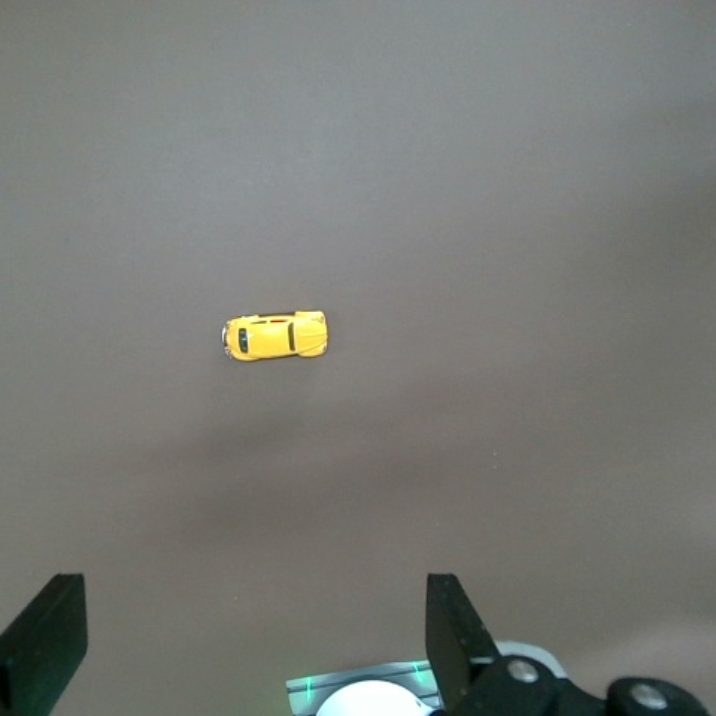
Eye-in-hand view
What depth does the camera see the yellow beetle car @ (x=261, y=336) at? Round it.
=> 59 cm
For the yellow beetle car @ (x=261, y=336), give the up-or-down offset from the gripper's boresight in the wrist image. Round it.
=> up by 5 cm
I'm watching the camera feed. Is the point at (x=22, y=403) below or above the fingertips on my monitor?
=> above
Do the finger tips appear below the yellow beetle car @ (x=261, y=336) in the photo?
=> yes
